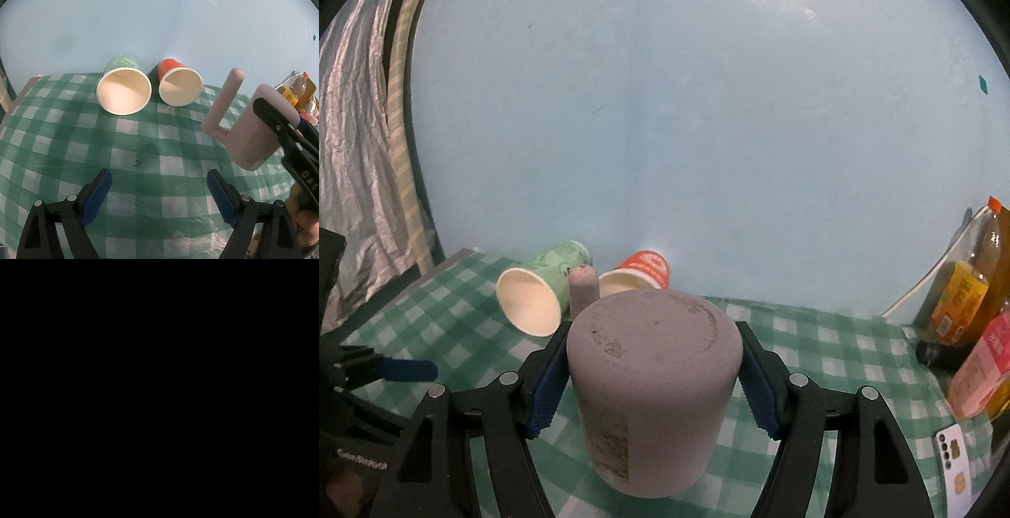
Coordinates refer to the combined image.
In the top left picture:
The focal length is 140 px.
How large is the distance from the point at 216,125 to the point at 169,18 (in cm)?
24.1

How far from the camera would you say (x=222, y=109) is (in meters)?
0.152

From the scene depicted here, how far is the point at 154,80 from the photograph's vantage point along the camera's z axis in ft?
1.042

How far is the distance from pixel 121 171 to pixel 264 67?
1.669ft

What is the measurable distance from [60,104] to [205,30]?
0.351 metres

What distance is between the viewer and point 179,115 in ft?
0.860

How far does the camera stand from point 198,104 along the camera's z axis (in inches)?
11.93

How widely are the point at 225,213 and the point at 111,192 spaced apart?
5.20 inches

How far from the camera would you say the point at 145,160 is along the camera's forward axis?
18.7 centimetres

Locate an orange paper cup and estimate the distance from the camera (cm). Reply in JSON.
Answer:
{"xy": [179, 86], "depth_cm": 30.2}

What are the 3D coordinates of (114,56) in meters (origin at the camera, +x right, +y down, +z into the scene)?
(-0.103, -0.168, 0.265)

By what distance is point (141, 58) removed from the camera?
0.289 meters

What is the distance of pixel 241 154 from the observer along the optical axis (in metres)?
0.138

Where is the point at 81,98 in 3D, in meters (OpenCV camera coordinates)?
(-0.151, -0.062, 0.226)

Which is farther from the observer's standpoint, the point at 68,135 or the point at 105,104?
the point at 105,104

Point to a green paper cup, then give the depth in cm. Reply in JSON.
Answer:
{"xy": [124, 90], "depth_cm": 24.8}

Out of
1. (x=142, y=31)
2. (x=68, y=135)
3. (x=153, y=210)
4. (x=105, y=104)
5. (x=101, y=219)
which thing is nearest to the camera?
(x=101, y=219)

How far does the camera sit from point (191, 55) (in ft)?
0.970

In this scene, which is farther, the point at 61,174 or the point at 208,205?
the point at 208,205

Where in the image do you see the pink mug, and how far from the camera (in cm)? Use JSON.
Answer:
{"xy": [254, 136], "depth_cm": 11.9}
